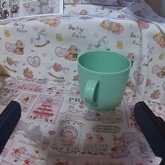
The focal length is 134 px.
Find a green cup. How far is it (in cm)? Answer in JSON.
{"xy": [104, 80], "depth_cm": 18.7}
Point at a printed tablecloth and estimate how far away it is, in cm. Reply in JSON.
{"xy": [79, 156], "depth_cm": 15.0}
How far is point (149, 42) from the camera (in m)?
0.254
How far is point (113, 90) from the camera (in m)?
0.199
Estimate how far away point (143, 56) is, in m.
0.265
